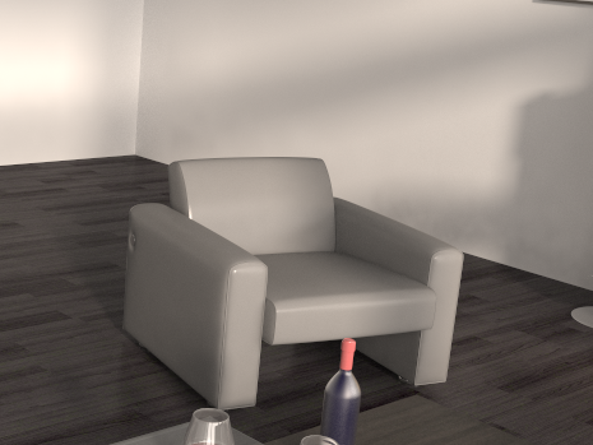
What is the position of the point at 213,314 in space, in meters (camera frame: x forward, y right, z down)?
(3.64, -0.27, 0.30)

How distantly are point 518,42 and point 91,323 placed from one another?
2696 millimetres

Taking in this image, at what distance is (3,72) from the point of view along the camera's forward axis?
715 centimetres

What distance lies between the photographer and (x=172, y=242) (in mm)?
3886

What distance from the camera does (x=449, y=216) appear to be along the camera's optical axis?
6227 mm

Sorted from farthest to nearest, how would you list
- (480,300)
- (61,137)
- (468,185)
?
(61,137)
(468,185)
(480,300)

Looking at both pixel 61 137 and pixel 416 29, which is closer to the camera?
pixel 416 29

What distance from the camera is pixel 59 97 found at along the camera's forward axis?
296 inches

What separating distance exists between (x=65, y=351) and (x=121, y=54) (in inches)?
159

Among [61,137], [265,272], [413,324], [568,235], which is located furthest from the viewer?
[61,137]

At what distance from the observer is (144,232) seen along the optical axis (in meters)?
4.08

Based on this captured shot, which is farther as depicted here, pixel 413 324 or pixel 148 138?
pixel 148 138

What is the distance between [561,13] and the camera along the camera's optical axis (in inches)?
222

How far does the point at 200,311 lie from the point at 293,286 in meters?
0.32

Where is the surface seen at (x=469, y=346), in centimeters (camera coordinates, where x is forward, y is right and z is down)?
(467, 70, 50)

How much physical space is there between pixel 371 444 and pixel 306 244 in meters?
1.48

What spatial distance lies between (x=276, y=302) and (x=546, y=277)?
8.45 feet

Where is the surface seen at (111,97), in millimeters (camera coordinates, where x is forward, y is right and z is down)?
(7824, -1288, -872)

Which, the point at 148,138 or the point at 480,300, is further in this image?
the point at 148,138

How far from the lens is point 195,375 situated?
3.77 metres

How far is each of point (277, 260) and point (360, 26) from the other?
2.74 m

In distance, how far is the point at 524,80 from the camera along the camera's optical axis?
19.1ft

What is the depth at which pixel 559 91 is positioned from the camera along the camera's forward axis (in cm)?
570
